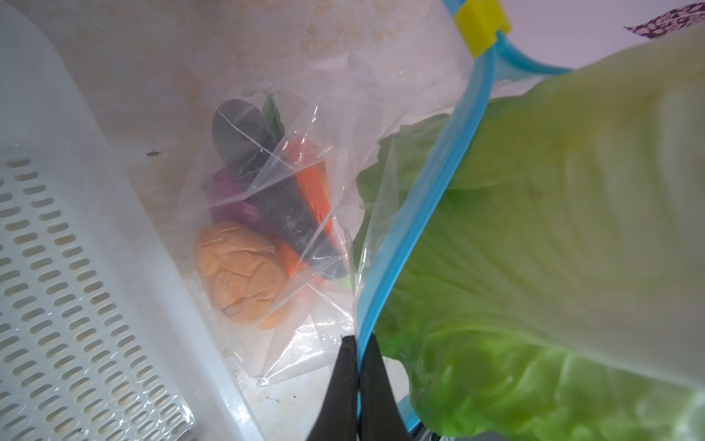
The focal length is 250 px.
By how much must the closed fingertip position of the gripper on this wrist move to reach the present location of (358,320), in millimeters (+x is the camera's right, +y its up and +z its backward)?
(2, 14, 5)

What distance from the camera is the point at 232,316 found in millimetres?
244

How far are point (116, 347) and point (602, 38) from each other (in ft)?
2.456

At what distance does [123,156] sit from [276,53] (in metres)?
0.189

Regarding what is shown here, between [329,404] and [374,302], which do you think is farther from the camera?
[374,302]

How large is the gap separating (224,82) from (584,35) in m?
0.590

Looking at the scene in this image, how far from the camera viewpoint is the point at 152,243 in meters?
0.216

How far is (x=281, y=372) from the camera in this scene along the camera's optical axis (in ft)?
0.893

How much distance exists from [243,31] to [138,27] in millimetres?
94

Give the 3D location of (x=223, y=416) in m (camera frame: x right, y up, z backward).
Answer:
(-0.128, -0.187, -0.237)

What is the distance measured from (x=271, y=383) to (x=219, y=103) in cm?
28.3

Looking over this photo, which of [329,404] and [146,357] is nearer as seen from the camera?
[329,404]

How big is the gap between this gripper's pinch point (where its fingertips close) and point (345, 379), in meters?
0.026

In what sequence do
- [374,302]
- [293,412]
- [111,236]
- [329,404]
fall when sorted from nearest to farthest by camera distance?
1. [329,404]
2. [374,302]
3. [111,236]
4. [293,412]

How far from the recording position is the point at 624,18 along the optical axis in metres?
0.393

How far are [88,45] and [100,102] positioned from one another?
0.143 ft

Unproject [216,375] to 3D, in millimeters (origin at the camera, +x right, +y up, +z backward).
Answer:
(-134, -148, -235)

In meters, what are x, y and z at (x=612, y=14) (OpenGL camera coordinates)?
(0.420, 0.299, -0.402)

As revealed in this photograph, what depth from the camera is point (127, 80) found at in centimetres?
21.4

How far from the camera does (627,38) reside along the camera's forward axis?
398 millimetres

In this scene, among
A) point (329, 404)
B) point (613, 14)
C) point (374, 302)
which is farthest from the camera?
point (613, 14)

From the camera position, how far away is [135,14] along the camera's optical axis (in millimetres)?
220

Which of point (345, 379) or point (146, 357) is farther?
point (146, 357)

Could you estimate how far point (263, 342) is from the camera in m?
0.261

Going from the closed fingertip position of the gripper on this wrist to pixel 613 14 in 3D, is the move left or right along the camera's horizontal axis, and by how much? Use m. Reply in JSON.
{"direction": "right", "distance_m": 0.422}

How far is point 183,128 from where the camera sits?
0.235 meters

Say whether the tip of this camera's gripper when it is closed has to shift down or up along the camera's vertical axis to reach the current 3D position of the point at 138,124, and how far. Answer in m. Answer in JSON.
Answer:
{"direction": "up", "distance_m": 0.121}
